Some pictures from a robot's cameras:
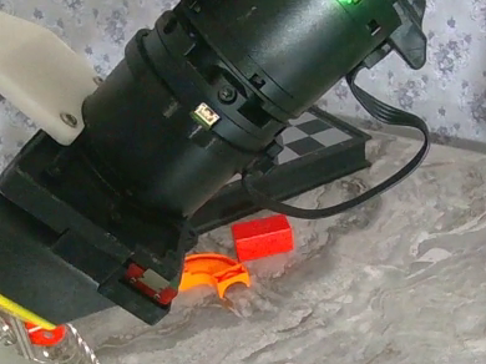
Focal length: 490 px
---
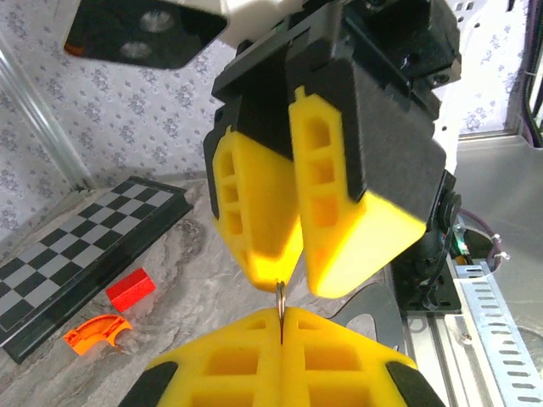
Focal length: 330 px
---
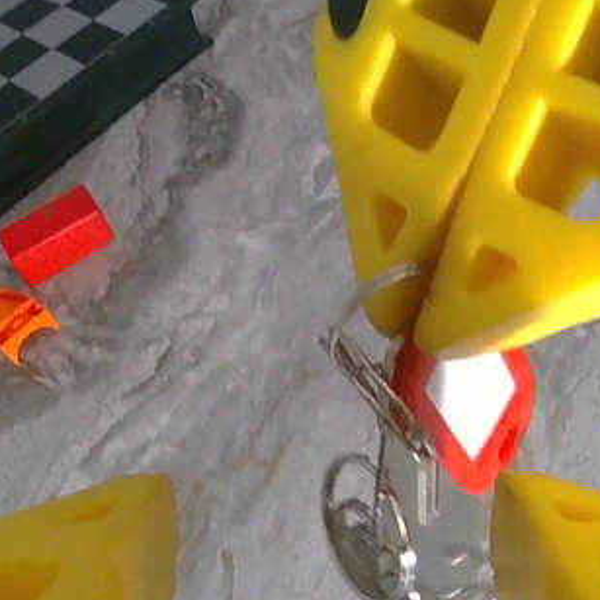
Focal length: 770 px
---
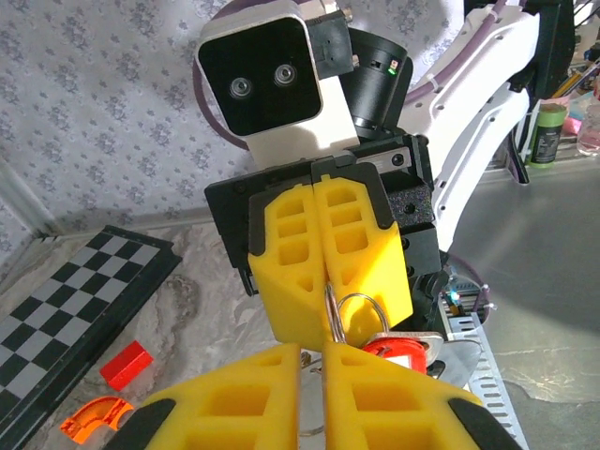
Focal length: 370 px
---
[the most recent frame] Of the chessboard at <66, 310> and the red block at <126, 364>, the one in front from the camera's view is the red block.
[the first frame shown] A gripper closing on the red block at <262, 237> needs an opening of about 4.1 centimetres.
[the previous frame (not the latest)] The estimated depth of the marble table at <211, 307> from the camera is 43.8 centimetres.
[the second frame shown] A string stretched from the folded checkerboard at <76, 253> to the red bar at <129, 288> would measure 14.3 centimetres.
